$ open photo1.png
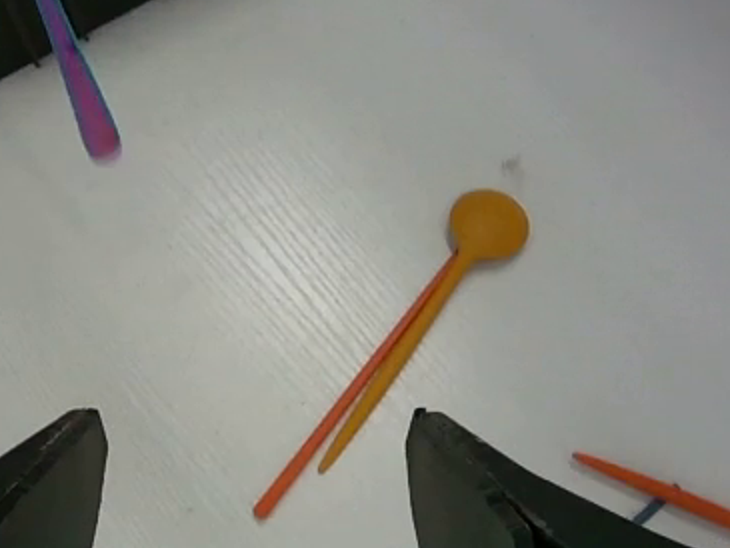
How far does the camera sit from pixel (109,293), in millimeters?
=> About 396 millimetres.
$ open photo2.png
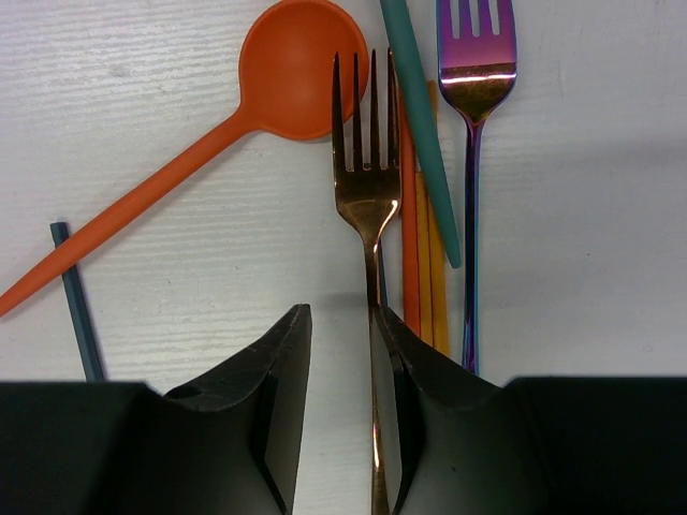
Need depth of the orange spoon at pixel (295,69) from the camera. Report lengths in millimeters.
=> About 129 millimetres.
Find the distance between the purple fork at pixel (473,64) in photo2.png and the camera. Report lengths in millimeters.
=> About 131 millimetres.
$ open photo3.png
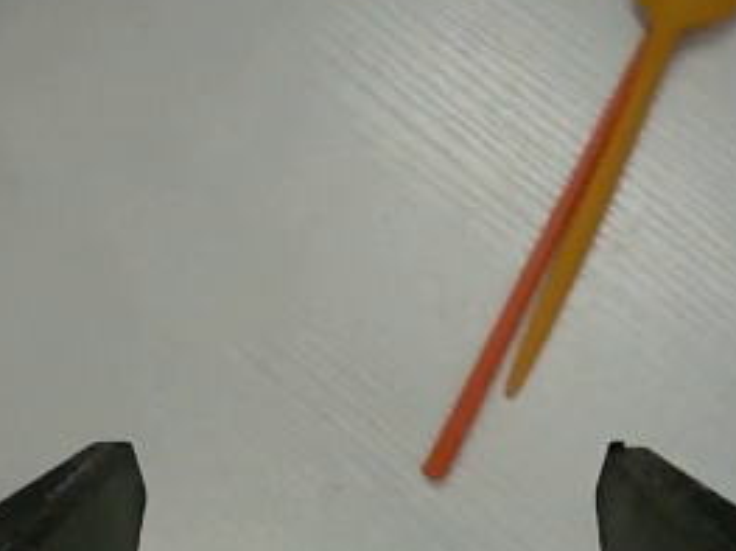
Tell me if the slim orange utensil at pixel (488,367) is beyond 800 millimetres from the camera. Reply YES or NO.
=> NO.
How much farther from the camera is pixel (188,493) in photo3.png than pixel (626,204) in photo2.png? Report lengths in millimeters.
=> 216 millimetres.
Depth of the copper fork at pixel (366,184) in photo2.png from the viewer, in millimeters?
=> About 146 millimetres.
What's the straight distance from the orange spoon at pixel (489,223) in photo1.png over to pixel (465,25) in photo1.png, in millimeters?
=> About 129 millimetres.
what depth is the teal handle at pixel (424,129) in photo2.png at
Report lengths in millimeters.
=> About 141 millimetres.
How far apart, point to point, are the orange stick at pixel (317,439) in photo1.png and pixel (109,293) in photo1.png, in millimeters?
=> About 132 millimetres.
